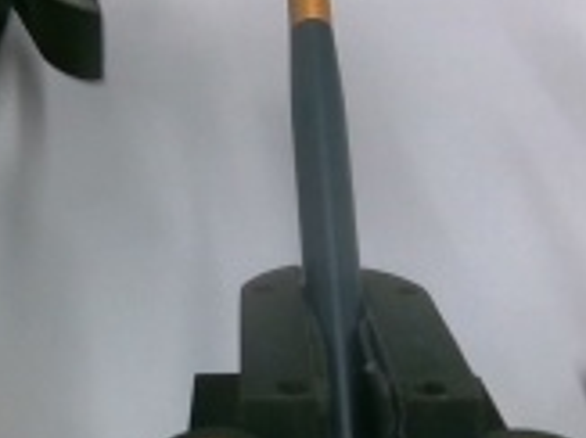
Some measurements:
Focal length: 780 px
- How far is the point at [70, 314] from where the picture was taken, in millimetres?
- 256 mm
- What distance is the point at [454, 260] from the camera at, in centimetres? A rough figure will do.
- 26 cm
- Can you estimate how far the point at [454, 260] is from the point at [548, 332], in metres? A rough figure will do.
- 0.04 m
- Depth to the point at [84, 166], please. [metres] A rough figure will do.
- 0.30 m
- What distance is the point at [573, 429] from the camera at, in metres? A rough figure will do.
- 0.21 m
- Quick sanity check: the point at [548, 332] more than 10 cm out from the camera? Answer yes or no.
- Yes
